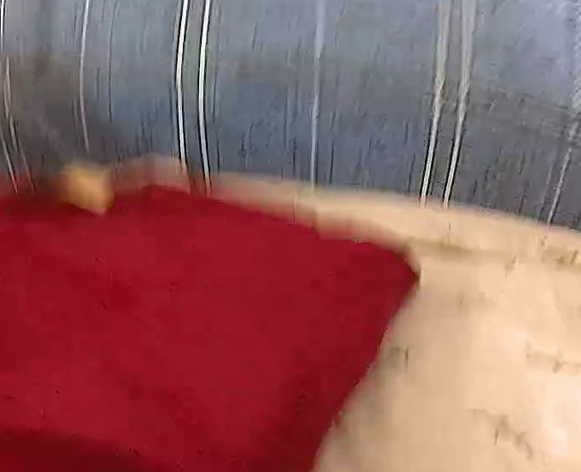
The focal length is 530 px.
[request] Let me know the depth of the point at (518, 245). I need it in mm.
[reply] About 274 millimeters from the camera.
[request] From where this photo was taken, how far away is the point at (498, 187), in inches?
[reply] Roughly 12 inches.
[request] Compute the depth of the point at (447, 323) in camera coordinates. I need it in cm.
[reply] 21 centimeters.
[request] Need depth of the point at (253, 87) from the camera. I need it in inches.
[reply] 13 inches or so.
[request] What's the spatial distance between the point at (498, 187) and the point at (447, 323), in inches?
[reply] About 5 inches apart.
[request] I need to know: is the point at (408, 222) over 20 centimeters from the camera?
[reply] yes
